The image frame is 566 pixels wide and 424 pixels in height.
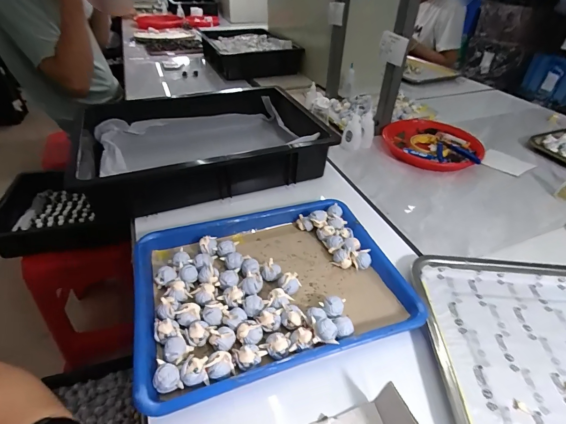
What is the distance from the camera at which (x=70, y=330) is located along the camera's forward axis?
0.981 metres

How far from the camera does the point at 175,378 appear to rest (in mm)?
307

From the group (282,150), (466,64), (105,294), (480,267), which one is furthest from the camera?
(466,64)

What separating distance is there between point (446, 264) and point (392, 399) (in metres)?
0.226

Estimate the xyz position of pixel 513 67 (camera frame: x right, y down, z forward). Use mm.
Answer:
(1406, -882, 1919)

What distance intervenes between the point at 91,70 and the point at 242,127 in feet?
2.285

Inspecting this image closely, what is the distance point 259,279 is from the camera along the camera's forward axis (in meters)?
0.401

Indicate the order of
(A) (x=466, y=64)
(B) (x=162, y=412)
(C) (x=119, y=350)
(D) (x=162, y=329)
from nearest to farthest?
(B) (x=162, y=412) → (D) (x=162, y=329) → (C) (x=119, y=350) → (A) (x=466, y=64)

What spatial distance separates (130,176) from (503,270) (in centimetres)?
56.4

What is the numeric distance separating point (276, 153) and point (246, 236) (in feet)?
0.508

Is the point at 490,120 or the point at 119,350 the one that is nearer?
the point at 490,120

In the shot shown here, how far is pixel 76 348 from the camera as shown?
98.9 cm

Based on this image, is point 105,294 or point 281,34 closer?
point 105,294

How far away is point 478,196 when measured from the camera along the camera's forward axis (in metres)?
0.595

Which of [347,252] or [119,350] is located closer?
[347,252]

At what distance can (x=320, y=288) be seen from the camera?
1.386ft

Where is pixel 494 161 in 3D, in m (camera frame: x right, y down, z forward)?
(0.460, -0.110, 0.685)

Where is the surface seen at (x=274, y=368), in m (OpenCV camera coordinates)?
(-0.009, 0.157, 0.317)

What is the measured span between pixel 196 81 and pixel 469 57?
1.878 m

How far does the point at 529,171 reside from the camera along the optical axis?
657 mm

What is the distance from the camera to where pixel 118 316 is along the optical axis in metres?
1.465

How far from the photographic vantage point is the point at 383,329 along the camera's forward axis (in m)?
0.348

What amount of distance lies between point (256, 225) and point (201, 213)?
13.4 centimetres
